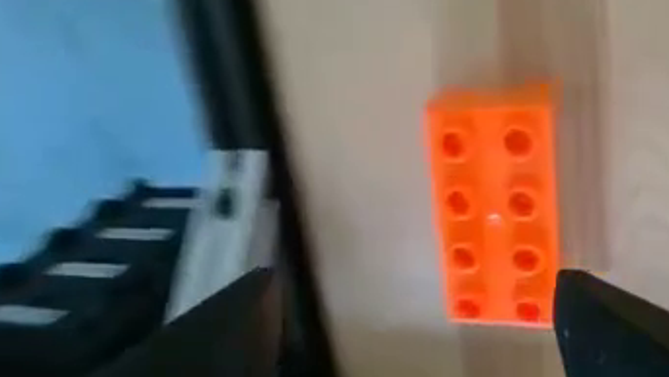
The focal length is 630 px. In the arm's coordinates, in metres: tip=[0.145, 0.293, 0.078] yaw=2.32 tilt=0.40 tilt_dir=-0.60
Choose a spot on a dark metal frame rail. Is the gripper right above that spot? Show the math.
Dark metal frame rail: at (240, 127)
Going straight down, the gripper lands at: (499, 159)
Gap right in the picture ≈ -0.090 m
Gap up in the picture ≈ -0.012 m (measured parallel to the ground, though from here the point appears above the landing spot)
Picture right, in the arm's axes = (cos(yaw), sin(yaw)) = (cos(2.32), sin(2.32)) = (-0.681, 0.732)
Picture up, in the arm's axes = (-sin(yaw), cos(yaw)) = (-0.732, -0.681)
Move = gap right · picture right + gap up · picture up = -0.090 · (-0.681, 0.732) + (-0.012) · (-0.732, -0.681) = (0.070, -0.058) m
Goal = tip + move = (0.145, 0.293) + (0.070, -0.058) = (0.215, 0.235) m
Length of the move = √(0.070² + (-0.058)²) = 0.091 m
Lined up (within 0.02 m)? 0.091 ≥ 0.02, so no
